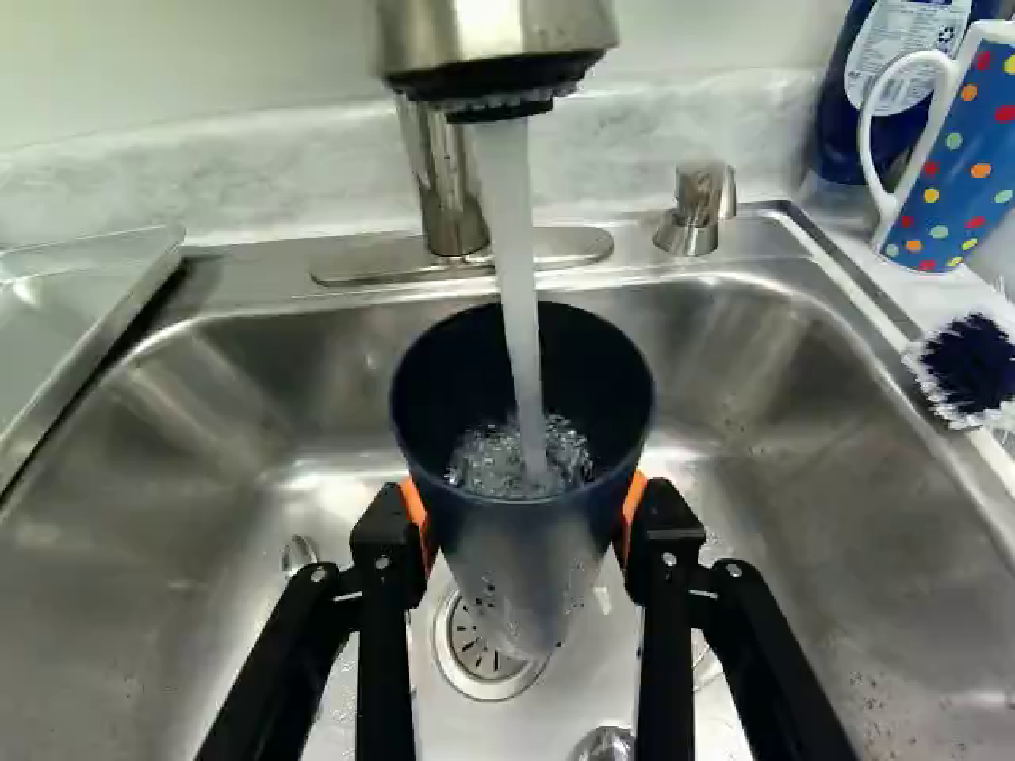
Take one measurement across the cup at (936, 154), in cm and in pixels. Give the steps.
Real span ≈ 14.6 cm
Opposite edges: (936, 51), (936, 271)
Apparent span = 271 - 51 = 220 px
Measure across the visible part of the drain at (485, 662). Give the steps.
Real span ≈ 9.6 cm
Opposite edges: (435, 623), (522, 691)
Apparent span = √((522 - 435)² + (691 - 623)²) = 110 px
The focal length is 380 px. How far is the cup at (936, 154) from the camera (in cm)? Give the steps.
Distance = focal length × real span / apparent span = 380 × 14.6 / 220 = 25.2 cm
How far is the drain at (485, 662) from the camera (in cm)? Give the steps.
Distance = focal length × real span / apparent span = 380 × 9.6 / 110 = 33.2 cm
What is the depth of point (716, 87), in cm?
31.5
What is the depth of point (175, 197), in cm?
34.9
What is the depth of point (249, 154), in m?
0.33
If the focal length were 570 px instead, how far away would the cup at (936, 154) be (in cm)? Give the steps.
Distance = focal length × real span / apparent span = 570 × 14.6 / 220 = 37.8 cm
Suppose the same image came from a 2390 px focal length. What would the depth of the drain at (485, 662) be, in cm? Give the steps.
Distance = focal length × real span / apparent span = 2390 × 9.6 / 110 = 208.6 cm
